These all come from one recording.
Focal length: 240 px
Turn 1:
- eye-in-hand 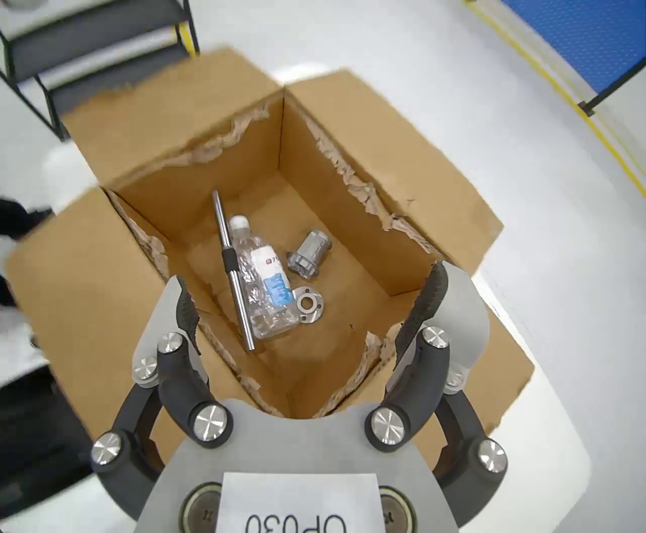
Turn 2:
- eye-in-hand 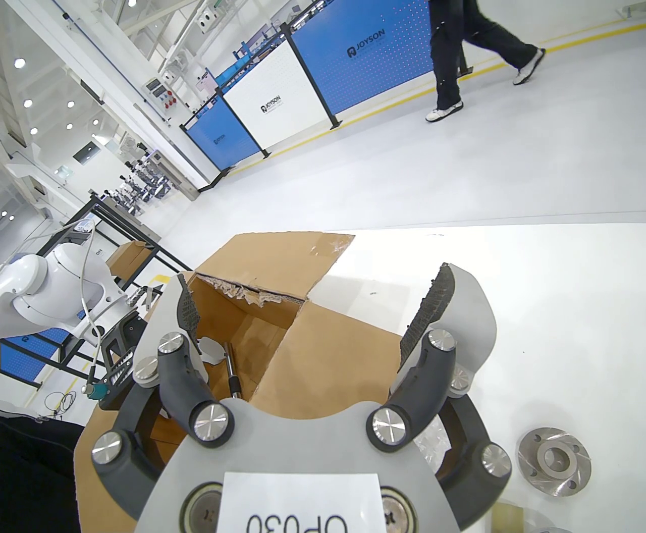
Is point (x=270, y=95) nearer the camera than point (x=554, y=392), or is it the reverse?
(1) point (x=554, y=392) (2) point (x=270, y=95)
1
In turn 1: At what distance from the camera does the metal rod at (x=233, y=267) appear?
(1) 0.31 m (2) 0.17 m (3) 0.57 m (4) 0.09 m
1
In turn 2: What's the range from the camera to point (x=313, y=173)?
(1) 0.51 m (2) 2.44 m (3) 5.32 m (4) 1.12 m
2
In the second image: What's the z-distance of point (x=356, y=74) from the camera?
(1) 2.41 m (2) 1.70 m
1
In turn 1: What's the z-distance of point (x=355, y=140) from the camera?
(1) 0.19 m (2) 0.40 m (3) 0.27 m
3
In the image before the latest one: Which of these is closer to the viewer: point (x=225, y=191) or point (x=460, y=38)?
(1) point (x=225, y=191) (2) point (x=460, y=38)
1
